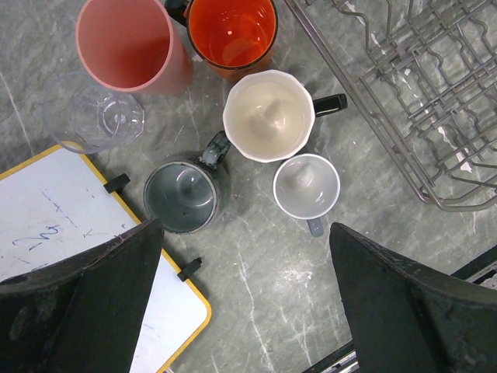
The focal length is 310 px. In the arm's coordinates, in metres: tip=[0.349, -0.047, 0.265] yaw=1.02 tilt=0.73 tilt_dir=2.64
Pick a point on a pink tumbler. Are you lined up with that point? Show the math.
Pink tumbler: pixel (128, 43)
Where the gripper would land if lowered vertically: (261, 175)
Offset right in the picture ≈ -0.137 m
Offset up in the picture ≈ 0.145 m
Picture right, in the arm's axes = (cos(yaw), sin(yaw)) = (cos(1.02), sin(1.02)) = (0.523, 0.852)
Picture up, in the arm's axes = (-sin(yaw), cos(yaw)) = (-0.852, 0.523)
Move = offset right · picture right + offset up · picture up = -0.137 · (0.523, 0.852) + 0.145 · (-0.852, 0.523) = (-0.195, -0.041) m
Goal = tip + move = (0.349, -0.047) + (-0.195, -0.041) = (0.154, -0.088) m
Distance to move = √((-0.195)² + (-0.041)²) = 0.199 m
Lined up (within 0.02 m)? 0.199 ≥ 0.02, so no
